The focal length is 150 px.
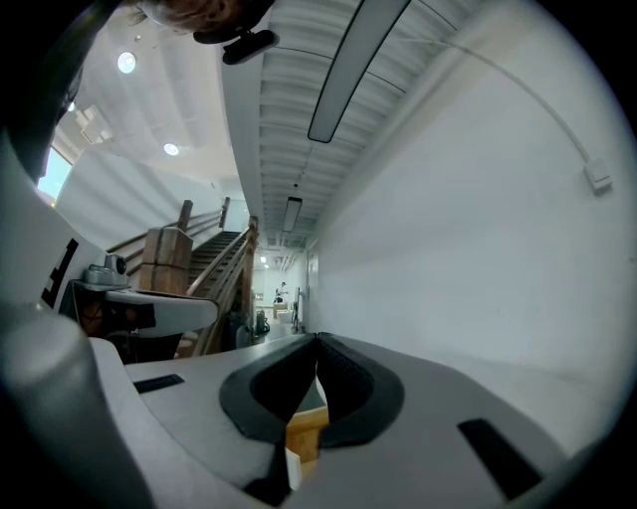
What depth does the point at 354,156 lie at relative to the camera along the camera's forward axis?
1.688 meters

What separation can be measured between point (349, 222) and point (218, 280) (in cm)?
159.8

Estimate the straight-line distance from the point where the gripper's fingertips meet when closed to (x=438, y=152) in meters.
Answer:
1.157

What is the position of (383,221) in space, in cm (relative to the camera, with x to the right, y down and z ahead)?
(56.8, -31.7, 120.7)

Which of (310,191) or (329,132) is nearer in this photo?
(329,132)

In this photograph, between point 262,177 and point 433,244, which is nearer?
point 433,244

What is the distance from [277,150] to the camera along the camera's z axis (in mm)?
1605

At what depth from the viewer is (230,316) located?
1779 mm

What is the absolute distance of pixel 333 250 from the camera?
2.345m

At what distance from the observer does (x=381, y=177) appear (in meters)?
1.225

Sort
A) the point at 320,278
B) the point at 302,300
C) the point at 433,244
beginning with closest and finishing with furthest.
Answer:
the point at 433,244 → the point at 320,278 → the point at 302,300

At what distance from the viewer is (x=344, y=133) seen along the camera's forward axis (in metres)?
1.373

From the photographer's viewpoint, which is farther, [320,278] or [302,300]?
[302,300]

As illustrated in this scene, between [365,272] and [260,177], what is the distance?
1.930m

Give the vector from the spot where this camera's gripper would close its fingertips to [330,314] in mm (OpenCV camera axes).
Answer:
(223, 854, 2203)

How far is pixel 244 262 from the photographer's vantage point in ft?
8.760

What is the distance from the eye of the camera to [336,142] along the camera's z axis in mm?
1500

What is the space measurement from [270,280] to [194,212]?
3.119 meters

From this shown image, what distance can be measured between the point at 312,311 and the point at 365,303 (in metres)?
2.391

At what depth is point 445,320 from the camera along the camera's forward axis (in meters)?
0.617

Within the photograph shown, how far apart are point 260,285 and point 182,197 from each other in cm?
344.4

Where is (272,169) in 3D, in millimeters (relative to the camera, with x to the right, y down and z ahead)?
(-648, -1274, 1923)

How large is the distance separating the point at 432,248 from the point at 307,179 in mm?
2011

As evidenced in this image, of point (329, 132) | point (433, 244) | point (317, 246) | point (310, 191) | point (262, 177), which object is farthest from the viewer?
point (317, 246)

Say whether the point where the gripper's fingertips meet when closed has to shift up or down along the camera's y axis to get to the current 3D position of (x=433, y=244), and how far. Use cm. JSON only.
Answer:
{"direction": "up", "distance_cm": 13.5}

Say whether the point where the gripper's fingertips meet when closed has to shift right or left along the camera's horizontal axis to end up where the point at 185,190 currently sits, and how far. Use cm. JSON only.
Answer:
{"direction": "left", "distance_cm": 285.1}

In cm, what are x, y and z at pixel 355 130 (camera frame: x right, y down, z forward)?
(41.8, -139.1, 132.0)
